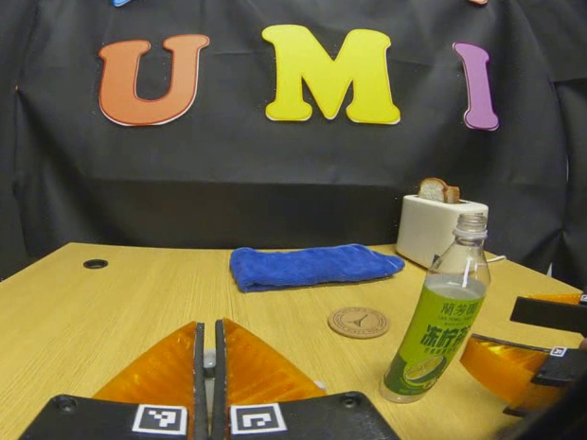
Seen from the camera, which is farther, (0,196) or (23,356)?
(0,196)

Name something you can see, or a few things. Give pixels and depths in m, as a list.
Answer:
- coaster (359,321): 0.407 m
- bottle (439,316): 0.202 m

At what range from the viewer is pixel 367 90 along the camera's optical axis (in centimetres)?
68.1

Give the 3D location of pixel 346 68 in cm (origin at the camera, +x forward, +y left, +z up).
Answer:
(66.8, -15.7, 41.6)

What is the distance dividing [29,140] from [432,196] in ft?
3.431

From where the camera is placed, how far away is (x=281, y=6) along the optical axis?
624 mm

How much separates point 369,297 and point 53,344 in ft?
1.553

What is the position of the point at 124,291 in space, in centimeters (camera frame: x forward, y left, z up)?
(43.0, 26.9, -14.2)

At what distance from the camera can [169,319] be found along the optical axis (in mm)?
374

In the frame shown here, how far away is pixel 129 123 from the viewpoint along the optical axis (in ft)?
2.082

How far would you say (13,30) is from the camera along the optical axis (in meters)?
0.419

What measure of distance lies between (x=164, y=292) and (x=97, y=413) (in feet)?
1.434

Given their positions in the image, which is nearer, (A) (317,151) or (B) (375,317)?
(B) (375,317)

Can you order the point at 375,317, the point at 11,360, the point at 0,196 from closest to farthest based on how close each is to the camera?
the point at 11,360 < the point at 375,317 < the point at 0,196

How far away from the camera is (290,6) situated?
2.052 ft

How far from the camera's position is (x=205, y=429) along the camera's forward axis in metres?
0.066

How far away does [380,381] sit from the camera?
273 millimetres

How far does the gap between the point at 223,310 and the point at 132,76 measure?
0.686 meters
